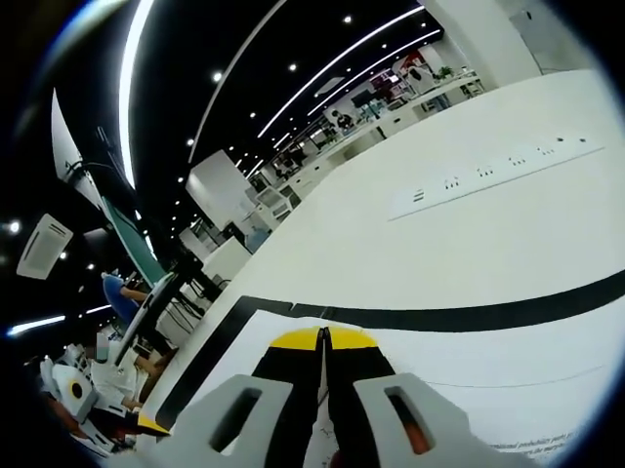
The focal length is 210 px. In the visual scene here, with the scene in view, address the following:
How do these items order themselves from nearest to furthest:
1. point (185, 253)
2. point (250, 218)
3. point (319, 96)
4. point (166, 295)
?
point (166, 295) → point (185, 253) → point (250, 218) → point (319, 96)

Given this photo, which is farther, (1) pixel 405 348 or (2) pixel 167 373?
(2) pixel 167 373

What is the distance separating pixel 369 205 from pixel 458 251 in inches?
7.33

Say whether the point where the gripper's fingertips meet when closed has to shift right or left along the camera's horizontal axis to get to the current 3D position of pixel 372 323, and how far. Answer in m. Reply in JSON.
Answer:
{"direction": "right", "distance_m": 0.031}

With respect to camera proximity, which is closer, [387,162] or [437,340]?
[437,340]

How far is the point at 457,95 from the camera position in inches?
108.82

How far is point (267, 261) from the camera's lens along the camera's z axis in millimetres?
423

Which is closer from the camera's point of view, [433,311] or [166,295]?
[433,311]

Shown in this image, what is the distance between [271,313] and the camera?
0.23 meters

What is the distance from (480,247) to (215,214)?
4738 mm

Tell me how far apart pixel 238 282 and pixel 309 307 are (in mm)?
312

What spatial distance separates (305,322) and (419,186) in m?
0.21

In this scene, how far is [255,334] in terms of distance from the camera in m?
0.21

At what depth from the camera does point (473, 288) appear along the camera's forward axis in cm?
9.3

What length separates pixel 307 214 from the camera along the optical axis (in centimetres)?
52.9

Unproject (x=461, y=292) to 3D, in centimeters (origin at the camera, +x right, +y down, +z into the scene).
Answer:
(8.2, 3.1, 9.7)

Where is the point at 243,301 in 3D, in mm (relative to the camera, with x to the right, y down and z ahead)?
(-130, 108, 325)

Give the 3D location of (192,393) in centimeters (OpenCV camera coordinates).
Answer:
(-16.7, 20.3, 17.4)

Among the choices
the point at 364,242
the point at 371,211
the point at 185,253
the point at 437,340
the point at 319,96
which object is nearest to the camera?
the point at 437,340

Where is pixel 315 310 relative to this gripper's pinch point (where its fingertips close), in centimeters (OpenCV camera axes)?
(-0.8, 0.3, 5.4)

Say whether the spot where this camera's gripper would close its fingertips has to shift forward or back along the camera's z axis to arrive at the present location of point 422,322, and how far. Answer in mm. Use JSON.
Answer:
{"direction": "back", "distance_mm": 26}

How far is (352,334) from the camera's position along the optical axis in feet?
0.31

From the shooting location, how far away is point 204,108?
270.5cm

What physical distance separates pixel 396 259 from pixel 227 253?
1.81 m

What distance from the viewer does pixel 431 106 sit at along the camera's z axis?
3082mm

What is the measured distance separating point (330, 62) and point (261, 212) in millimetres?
3805

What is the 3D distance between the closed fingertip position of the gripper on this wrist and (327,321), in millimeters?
30
